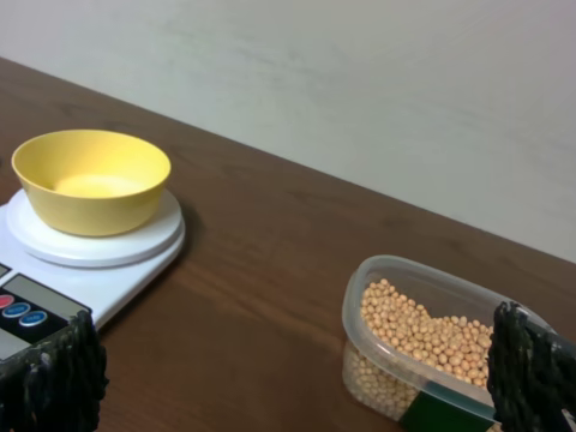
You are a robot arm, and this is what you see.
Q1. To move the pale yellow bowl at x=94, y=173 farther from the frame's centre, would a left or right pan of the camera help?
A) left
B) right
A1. B)

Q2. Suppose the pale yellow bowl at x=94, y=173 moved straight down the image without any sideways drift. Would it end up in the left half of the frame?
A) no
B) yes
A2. B)

